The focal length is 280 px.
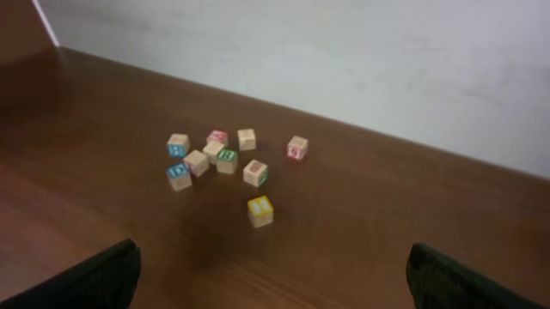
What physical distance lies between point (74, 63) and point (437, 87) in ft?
3.165

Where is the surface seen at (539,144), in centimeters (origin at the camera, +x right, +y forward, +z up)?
(48.4, 50.2, 1.7)

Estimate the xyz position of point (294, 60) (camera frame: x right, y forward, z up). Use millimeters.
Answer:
(47, 606, 203)

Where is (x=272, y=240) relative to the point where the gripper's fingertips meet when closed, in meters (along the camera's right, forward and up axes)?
(0.001, 0.314, -0.093)

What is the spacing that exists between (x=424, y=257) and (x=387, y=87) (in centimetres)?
53.1

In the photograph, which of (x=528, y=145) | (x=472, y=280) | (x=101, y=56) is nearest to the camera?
(x=472, y=280)

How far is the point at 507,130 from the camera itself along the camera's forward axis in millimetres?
509

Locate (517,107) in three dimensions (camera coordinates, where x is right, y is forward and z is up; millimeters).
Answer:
(427, 481, 80)

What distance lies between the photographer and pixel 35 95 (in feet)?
2.238

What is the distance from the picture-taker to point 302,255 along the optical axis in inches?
15.47

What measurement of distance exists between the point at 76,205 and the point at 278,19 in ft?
1.635

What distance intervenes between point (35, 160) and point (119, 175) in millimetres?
171

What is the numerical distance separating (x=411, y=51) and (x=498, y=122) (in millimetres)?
209

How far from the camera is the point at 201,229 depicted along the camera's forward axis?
1.371 feet

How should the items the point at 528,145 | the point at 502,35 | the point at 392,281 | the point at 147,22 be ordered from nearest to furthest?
the point at 392,281 → the point at 502,35 → the point at 528,145 → the point at 147,22

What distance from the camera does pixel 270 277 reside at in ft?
1.207

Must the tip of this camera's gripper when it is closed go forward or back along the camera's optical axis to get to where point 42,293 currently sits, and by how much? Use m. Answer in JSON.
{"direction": "back", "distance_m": 0.036}

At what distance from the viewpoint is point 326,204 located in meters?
0.463

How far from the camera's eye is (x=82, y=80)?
0.752 meters

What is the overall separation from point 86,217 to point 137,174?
0.340 feet

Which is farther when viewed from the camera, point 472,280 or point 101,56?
point 101,56

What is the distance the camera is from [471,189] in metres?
0.501

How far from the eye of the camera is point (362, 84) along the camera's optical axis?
57.4cm

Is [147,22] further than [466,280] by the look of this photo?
Yes

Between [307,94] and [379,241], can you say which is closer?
[379,241]

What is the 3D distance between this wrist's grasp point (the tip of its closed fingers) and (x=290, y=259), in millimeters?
315

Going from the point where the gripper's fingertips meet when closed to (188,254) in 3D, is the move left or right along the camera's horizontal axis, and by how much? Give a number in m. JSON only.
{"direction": "left", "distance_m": 0.117}
